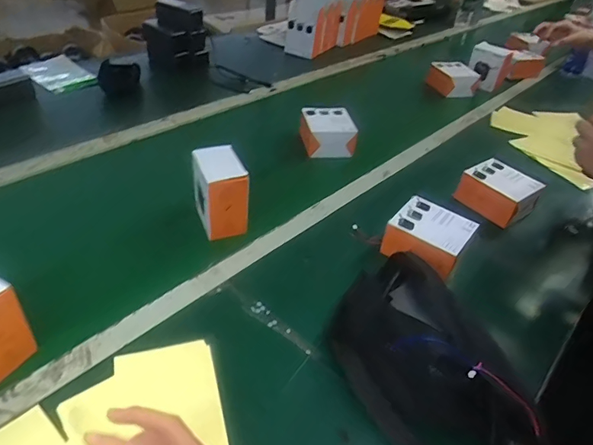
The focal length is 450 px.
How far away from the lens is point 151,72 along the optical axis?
1249 millimetres

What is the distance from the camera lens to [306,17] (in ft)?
4.290

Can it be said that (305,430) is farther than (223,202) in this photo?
No

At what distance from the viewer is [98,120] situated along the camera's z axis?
1.093 metres

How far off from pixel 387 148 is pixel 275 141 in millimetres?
404

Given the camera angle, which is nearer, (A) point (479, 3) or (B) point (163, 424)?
(B) point (163, 424)

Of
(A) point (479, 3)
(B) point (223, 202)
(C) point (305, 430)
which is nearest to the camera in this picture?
(C) point (305, 430)

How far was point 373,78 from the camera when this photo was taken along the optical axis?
136.7cm

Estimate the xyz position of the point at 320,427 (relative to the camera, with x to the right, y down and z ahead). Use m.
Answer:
(0.027, 0.227, 0.493)

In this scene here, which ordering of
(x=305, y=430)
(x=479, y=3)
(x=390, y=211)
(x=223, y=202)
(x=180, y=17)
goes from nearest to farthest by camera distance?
1. (x=305, y=430)
2. (x=223, y=202)
3. (x=390, y=211)
4. (x=180, y=17)
5. (x=479, y=3)

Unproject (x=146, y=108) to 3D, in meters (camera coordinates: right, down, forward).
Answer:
(-0.428, -0.326, 1.275)

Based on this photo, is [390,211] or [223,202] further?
[390,211]

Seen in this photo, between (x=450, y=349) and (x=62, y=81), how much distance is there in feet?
3.649

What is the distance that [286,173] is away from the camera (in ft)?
5.480

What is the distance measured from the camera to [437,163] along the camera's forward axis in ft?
3.311

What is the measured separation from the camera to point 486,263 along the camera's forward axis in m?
0.684

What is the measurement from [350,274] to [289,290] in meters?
0.107

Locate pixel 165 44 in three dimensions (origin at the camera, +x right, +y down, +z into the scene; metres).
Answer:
(-0.351, -0.478, 1.197)

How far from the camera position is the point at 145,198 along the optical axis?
0.979 metres

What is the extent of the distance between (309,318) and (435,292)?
183mm

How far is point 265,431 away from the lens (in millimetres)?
490

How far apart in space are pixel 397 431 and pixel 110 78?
1.007 m

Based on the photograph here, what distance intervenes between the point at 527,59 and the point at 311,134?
2.755ft
